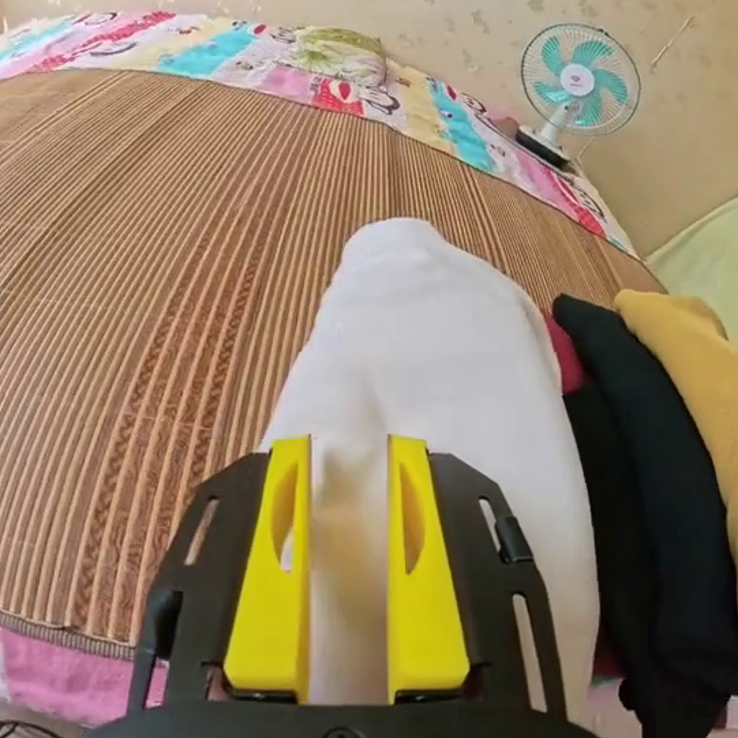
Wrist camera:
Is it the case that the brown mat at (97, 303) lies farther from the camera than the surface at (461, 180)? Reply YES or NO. NO
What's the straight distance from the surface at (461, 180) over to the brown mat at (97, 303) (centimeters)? 64.7 cm
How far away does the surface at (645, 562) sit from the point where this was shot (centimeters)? 20.0 cm
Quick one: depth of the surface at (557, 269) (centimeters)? 61.9 cm
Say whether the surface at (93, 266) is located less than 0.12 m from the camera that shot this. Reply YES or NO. NO
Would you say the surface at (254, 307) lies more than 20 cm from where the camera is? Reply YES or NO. YES
